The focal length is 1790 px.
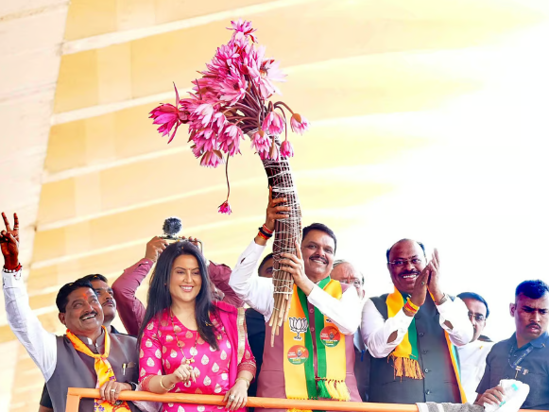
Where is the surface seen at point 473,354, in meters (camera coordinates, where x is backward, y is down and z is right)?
(-10.81, 0.90, 1.21)

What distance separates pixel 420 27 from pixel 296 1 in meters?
1.99

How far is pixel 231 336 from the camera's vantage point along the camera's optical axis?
9.16 meters

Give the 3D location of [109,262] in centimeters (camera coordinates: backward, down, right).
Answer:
(-3564, 112, -329)

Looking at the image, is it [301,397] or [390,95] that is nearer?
[301,397]

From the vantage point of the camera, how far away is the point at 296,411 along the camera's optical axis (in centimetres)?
894

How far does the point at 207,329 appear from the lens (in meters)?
9.10

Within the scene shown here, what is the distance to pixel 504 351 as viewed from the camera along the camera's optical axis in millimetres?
9705

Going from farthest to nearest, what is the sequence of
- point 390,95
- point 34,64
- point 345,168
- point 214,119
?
point 345,168 > point 390,95 > point 34,64 > point 214,119

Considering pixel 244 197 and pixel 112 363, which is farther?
pixel 244 197

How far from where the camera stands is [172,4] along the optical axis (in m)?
21.1

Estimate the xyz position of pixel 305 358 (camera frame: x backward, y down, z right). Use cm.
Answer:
(-915, 78, 16)

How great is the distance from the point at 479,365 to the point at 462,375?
0.12m

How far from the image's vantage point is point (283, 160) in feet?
28.6

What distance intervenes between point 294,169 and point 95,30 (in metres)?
11.2

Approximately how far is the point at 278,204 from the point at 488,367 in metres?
1.87

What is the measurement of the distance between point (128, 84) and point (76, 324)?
14.3 m

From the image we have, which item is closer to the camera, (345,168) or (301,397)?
(301,397)

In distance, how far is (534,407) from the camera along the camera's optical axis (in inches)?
360

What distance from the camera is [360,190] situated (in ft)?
113

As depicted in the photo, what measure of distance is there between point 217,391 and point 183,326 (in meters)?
0.40

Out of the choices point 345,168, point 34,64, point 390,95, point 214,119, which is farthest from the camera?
point 345,168

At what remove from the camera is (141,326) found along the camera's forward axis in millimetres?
9126
